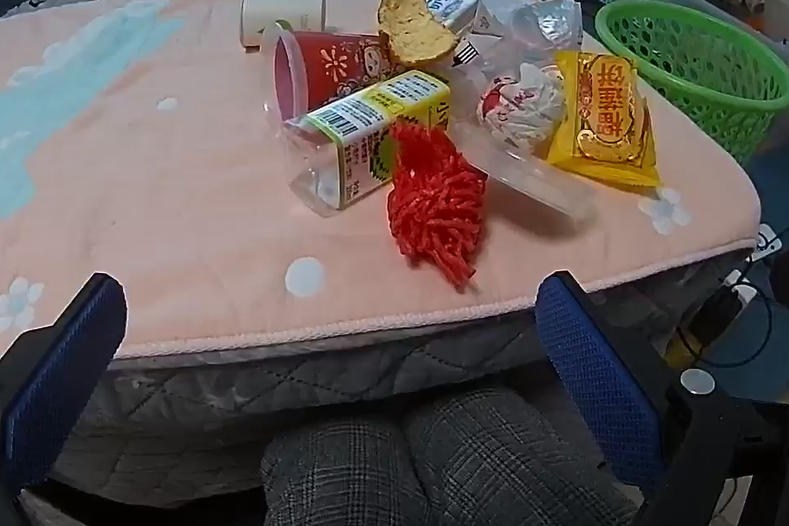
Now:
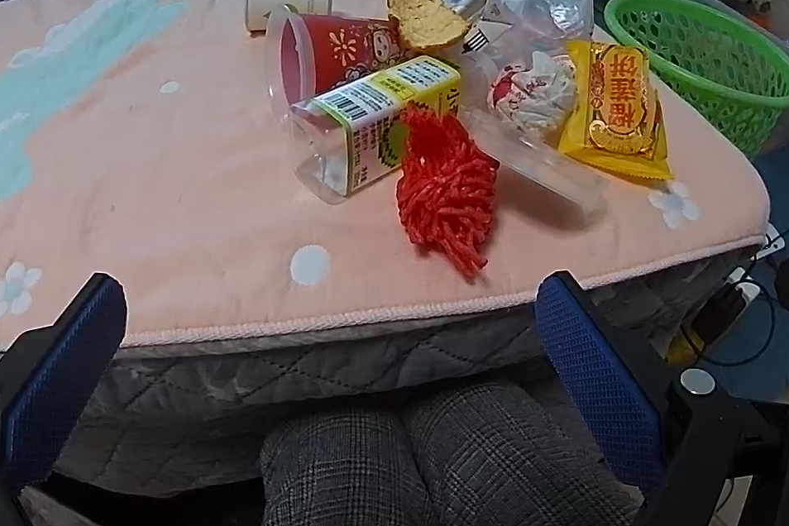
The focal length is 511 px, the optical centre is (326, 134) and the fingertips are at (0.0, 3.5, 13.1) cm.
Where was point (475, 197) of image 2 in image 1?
[464, 209]
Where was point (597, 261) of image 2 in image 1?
[587, 268]
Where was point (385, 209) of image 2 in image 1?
[377, 221]
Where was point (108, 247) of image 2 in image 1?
[110, 260]
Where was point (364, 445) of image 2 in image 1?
[362, 451]
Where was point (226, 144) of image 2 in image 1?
[223, 159]
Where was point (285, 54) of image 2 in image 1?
[279, 71]
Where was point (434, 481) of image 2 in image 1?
[432, 486]
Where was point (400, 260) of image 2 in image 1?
[392, 270]
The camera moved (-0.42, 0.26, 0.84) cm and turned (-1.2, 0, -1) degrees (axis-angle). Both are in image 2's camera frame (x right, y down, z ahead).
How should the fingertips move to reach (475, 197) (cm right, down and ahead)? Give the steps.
In image 1: (464, 209)
Lens distortion: small
Without the rotation = (464, 209) rotated by (1.2, 0, 1) degrees = (462, 200)
Shift in x = 462 - 475 = -13 px
Pixels from centre = 462 - 326 = 136 px
Depth = (focal length * move right - pixels from centre * move ahead) / shift = (511 * (-0.42) - 136 * 0.84) / (-13) = (-214.62 - 114.24) / (-13) = -328.86 / (-13) = 25.3 cm
Right of the camera ~ 7.7 cm
Down from the camera ~ 3.3 cm
From the fingertips = (right, down, depth) - fingertips = (7.7, 3.3, 25.3) - (0.0, 3.5, 13.1) = (7.7, -0.2, 12.2) cm
Would the fingertips close on that exact spot? no
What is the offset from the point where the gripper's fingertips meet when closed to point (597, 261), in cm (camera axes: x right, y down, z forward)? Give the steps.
In image 1: (587, 268)
Lens distortion: too large to triangulate
Depth ~ 25.1 cm
Right of the camera ~ 15.2 cm
Down from the camera ~ 7.2 cm
From the fingertips = (right, down, depth) - fingertips = (15.2, 7.2, 25.1) - (0.0, 3.5, 13.1) = (15.2, 3.7, 12.0) cm
Would the fingertips close on that exact spot? no
